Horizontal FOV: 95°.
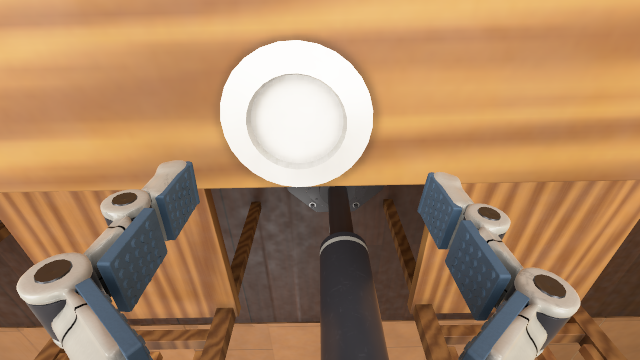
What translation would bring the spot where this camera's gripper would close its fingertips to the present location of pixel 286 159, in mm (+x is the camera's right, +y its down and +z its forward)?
(-21, -18, 78)

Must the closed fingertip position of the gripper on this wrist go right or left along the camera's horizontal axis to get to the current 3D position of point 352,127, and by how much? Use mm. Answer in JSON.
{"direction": "right", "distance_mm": 26}

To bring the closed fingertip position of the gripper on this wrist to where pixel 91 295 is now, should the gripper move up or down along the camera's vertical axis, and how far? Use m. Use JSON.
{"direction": "down", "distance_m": 0.026}

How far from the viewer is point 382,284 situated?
4.694ft

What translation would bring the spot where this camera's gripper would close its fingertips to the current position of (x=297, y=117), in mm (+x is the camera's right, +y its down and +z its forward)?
(-11, -46, 61)

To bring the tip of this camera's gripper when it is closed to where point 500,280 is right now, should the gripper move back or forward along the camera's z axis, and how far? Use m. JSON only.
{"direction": "back", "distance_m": 0.054}

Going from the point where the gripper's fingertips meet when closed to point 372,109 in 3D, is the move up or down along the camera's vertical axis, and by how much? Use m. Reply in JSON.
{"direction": "up", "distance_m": 0.050}

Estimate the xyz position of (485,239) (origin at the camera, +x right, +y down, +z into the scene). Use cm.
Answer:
(5.5, 2.0, 9.8)

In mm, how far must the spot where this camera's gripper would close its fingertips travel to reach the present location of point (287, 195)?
1019

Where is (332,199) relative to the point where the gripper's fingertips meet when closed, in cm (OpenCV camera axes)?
(4.1, 5.4, 72.2)

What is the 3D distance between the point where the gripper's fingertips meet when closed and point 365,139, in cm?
8.3

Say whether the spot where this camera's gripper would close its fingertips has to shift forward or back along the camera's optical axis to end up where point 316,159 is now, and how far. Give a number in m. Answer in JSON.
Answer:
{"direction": "forward", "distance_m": 0.079}

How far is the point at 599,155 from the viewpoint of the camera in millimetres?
221

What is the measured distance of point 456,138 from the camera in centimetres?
21.3

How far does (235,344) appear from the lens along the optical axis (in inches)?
66.03

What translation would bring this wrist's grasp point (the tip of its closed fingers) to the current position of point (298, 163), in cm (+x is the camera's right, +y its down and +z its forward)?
(-1.2, -1.5, 8.0)

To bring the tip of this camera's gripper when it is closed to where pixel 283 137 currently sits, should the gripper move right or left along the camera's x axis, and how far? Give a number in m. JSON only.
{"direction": "left", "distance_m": 0.022}

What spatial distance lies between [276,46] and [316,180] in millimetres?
97

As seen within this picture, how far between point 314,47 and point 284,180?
96 millimetres

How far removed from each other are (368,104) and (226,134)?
0.099 m
